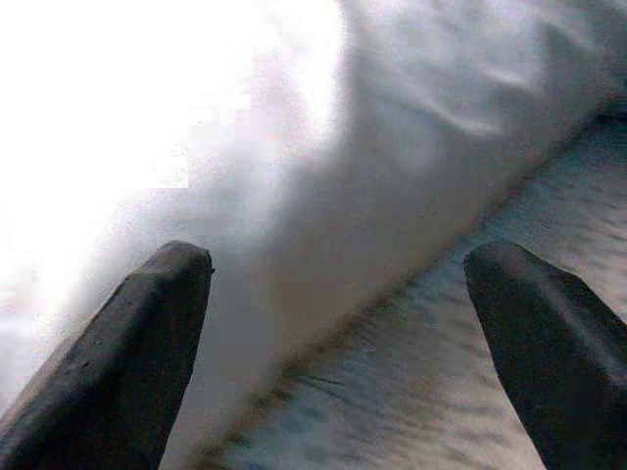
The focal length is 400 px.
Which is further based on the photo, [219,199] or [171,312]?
[219,199]

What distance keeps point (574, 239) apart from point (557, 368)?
0.270m

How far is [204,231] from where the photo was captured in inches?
4.98

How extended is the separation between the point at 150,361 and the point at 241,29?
14.8 cm

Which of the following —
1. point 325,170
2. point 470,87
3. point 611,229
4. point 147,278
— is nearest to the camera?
point 147,278

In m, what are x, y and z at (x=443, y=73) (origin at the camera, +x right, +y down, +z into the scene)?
(0.063, -0.076, 0.193)

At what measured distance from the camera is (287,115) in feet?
0.490

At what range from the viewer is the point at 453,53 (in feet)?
0.652

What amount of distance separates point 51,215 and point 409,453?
184 mm

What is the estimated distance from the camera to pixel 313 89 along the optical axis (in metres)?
0.157

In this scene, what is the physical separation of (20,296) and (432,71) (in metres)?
0.186

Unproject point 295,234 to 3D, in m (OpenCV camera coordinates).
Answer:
(-0.007, 0.001, 0.142)

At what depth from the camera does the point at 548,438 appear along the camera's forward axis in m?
0.071

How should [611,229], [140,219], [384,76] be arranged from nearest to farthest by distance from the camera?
[140,219]
[384,76]
[611,229]

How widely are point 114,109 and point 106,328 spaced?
0.104m

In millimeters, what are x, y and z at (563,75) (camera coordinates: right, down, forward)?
(145, -91, 233)

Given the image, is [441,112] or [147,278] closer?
[147,278]

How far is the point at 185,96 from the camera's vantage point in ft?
0.475

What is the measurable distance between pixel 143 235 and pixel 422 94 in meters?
0.137

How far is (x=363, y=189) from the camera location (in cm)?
16.0

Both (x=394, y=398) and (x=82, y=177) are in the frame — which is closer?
(x=82, y=177)

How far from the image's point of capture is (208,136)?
13.8cm

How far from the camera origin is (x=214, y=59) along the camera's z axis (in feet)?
0.514
